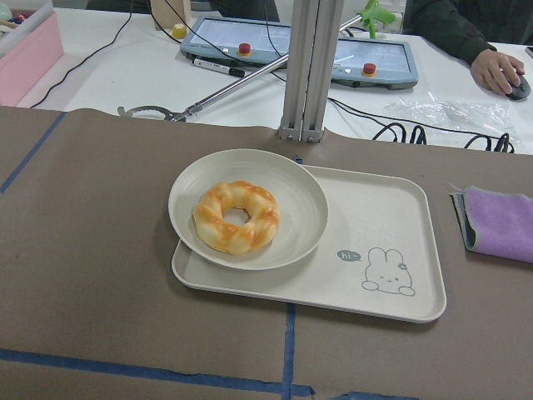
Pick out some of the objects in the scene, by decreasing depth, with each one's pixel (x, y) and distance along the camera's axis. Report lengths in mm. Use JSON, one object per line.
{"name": "black marker pen", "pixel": [237, 72], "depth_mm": 958}
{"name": "clear plastic bag", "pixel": [493, 119], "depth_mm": 880}
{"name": "pink box", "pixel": [23, 66], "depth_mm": 843}
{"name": "white plate", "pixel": [302, 202], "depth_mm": 517}
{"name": "purple cloth", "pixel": [500, 224], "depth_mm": 503}
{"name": "white rectangular tray", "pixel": [376, 253], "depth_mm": 476}
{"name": "bread ring", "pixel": [262, 207], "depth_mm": 472}

